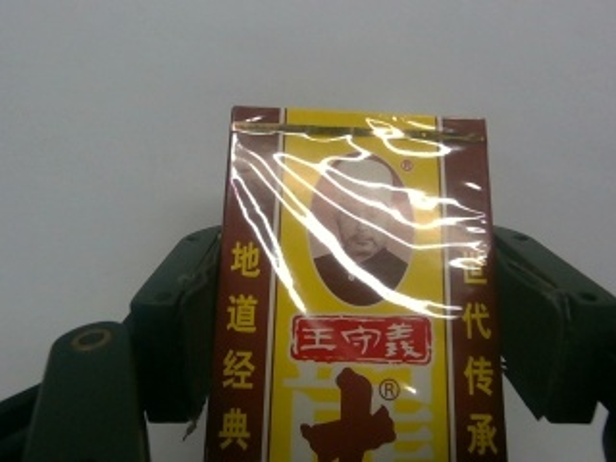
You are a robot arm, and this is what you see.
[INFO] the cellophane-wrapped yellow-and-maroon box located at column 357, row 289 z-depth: 8 cm.
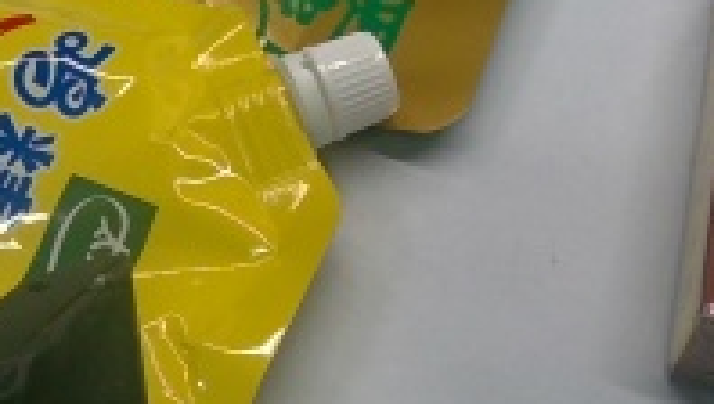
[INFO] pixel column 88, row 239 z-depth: 16 cm.
